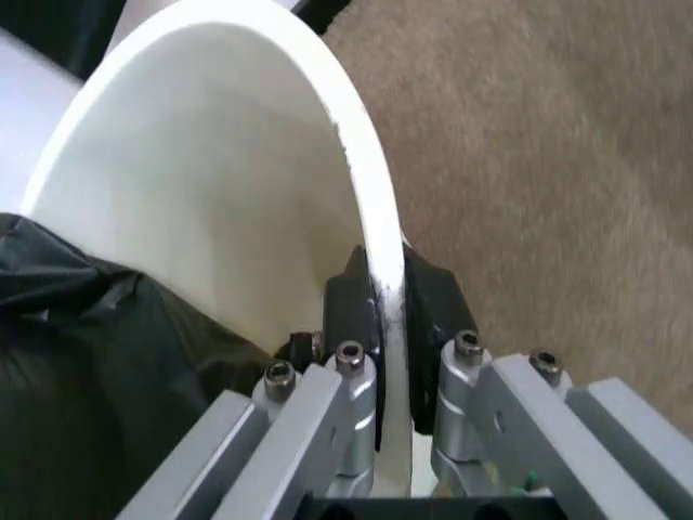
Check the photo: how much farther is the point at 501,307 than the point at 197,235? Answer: 5 inches
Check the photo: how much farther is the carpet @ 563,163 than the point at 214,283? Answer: 4 inches
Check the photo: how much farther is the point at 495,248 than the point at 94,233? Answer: 6 inches
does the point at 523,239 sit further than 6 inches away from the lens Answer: yes
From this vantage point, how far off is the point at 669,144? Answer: 12 inches
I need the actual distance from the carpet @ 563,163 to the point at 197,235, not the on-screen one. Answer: 13 inches
